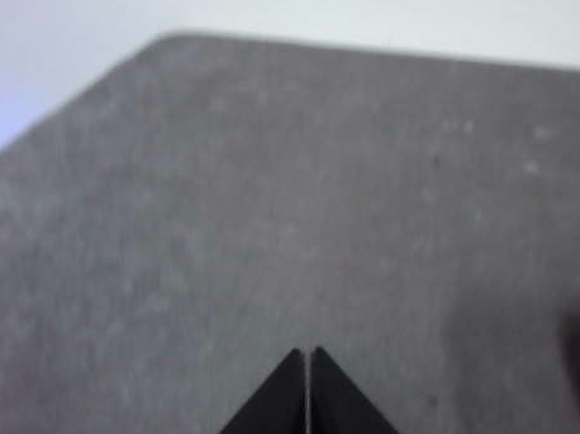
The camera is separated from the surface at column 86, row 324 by 319 millimeters.
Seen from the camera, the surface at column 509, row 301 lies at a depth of 342 millimeters.
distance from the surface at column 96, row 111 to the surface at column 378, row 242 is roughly 307 millimeters
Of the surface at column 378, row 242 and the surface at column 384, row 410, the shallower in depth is the surface at column 384, row 410.
